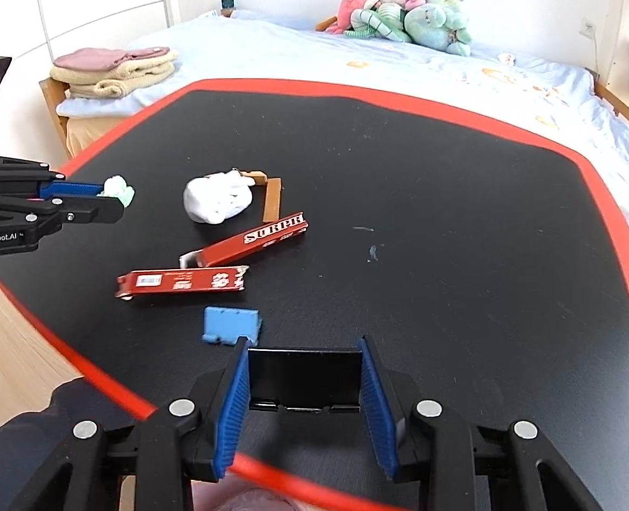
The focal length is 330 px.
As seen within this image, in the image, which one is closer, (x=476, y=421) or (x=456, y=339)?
(x=476, y=421)

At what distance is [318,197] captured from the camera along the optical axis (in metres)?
0.280

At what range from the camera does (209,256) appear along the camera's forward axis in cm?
21.3

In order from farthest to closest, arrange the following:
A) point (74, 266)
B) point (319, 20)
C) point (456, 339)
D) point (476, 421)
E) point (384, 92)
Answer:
point (319, 20)
point (384, 92)
point (74, 266)
point (456, 339)
point (476, 421)

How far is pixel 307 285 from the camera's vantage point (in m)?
0.215

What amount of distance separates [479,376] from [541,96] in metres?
1.065

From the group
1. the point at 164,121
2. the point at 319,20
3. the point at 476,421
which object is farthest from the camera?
the point at 319,20

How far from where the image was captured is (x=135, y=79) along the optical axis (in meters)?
0.690

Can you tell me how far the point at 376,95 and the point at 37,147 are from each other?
58.57 inches

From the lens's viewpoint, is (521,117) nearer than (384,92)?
No

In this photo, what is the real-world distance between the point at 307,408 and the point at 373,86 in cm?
72.0

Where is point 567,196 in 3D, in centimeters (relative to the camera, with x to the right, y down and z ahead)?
(29.1, -7.0, 29.4)

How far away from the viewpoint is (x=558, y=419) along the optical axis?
0.140 m

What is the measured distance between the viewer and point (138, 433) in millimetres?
67

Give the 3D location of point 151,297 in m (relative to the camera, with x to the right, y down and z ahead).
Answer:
(-0.112, 0.028, 0.208)

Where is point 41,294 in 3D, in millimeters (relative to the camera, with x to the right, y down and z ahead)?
(-230, 31, 207)

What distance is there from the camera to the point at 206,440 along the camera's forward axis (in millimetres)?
66

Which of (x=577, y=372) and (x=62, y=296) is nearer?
(x=577, y=372)

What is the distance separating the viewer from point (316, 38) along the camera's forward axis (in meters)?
1.072

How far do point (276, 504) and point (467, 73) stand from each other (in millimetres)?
1198

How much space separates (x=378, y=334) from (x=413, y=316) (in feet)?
0.086

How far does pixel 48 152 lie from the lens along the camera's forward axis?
3.649ft

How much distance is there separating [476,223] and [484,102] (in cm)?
58.3
